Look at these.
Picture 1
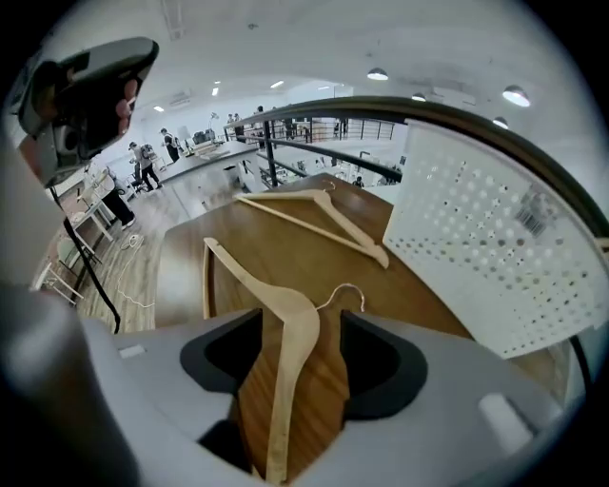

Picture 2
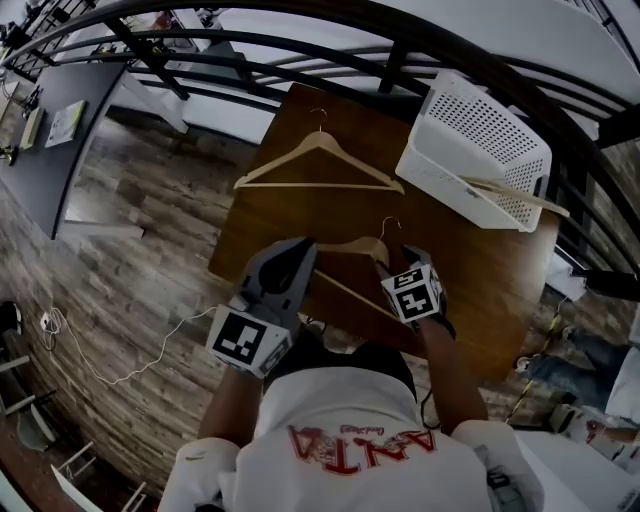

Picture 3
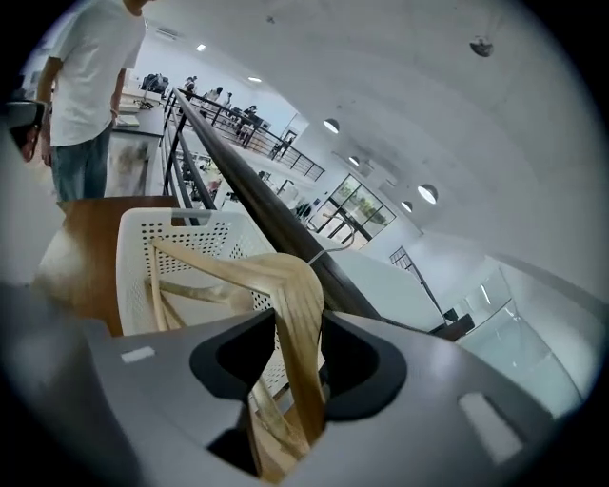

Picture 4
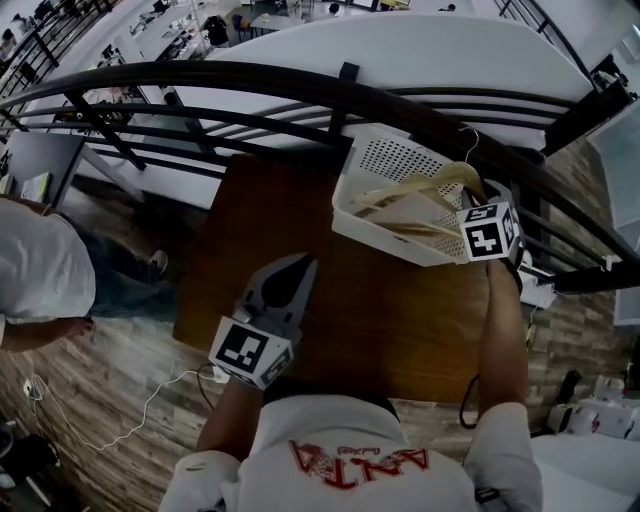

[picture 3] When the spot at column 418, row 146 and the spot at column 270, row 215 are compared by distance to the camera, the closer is the spot at column 270, row 215.
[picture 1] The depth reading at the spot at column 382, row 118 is 32.6 centimetres.
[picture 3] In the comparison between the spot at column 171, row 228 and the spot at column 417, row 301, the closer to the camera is the spot at column 171, row 228.
